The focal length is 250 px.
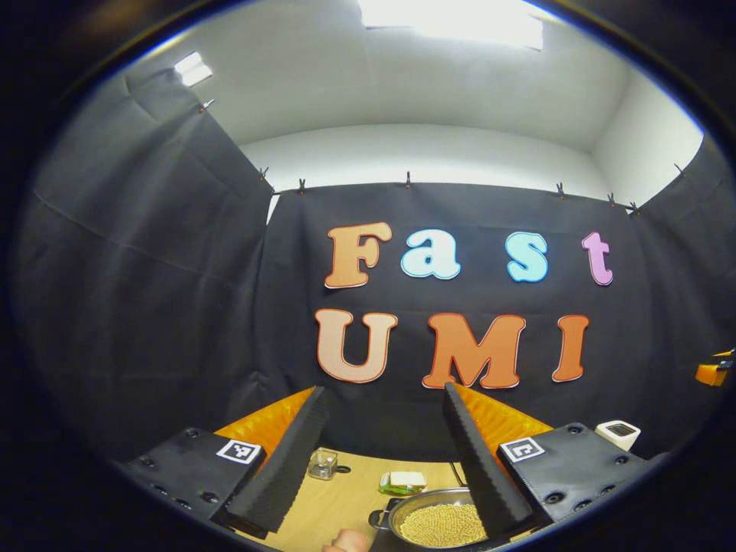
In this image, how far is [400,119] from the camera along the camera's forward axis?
6.921ft

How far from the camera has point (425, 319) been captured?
81.8 centimetres

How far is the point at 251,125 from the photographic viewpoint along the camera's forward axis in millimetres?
2125

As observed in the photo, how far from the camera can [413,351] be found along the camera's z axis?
0.79 metres

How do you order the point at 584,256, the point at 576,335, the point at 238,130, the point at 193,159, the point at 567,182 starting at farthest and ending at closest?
1. the point at 238,130
2. the point at 567,182
3. the point at 584,256
4. the point at 576,335
5. the point at 193,159

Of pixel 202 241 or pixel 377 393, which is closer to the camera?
pixel 202 241

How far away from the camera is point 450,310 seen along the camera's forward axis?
31.86 inches

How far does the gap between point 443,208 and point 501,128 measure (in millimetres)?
2149

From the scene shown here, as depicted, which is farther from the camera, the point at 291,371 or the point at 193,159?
the point at 291,371

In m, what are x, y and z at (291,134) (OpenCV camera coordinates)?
(-0.953, -1.955, 2.398)

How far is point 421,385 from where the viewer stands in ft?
2.45

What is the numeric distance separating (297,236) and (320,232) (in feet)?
0.37

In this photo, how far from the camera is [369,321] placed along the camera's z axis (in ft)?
2.80

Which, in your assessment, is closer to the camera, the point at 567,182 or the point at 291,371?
the point at 291,371

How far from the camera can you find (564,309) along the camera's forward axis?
2.305 feet

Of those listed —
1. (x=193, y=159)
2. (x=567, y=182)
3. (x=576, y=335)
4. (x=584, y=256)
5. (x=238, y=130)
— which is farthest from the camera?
(x=238, y=130)

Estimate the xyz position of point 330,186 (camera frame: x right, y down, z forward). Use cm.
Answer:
(-19.3, -51.5, 115.2)

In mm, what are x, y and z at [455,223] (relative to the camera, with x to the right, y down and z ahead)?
(358, -248, 939)

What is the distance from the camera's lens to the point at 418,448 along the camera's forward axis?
0.67 metres

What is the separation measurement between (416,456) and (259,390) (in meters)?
0.65

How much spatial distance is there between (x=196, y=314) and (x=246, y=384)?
1.081 ft

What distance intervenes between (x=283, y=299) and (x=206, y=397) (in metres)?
0.52

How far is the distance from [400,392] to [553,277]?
2.524ft
